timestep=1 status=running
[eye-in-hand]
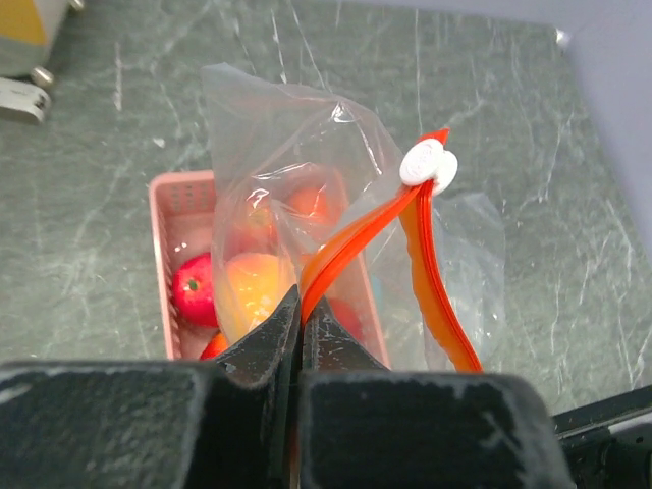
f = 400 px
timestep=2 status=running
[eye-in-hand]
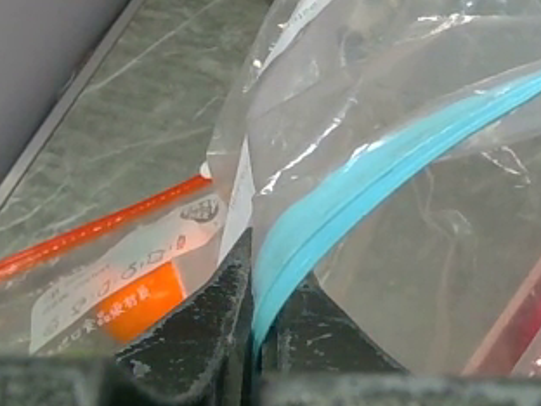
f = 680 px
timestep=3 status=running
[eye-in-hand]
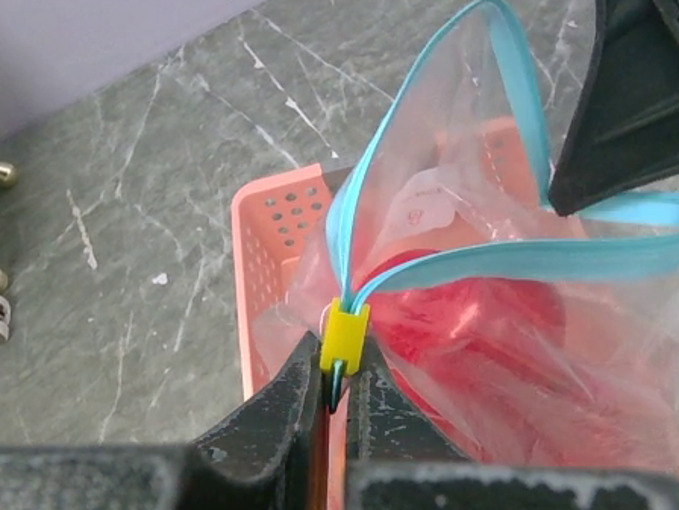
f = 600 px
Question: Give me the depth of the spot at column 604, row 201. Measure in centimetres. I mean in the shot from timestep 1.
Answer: 70.9cm

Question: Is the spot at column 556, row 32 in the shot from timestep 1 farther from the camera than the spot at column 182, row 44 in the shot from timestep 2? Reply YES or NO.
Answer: YES

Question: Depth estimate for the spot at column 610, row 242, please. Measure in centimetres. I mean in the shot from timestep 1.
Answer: 68.1cm

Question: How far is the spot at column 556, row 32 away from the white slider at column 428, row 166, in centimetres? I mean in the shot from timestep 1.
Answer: 94.5cm

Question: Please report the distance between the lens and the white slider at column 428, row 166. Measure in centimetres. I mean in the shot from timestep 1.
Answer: 11.7cm

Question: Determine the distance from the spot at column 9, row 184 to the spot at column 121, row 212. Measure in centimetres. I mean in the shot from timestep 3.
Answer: 13.4cm

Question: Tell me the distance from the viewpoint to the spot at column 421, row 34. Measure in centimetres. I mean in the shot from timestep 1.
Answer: 70.2cm

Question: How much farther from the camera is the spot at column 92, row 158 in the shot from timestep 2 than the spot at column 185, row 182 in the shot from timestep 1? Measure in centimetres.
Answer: 9.4cm

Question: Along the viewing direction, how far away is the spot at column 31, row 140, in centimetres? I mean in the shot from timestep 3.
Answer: 62.0cm

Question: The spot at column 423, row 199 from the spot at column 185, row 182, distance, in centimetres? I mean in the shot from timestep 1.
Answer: 34.4cm

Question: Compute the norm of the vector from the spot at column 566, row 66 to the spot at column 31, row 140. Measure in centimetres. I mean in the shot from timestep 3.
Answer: 52.7cm

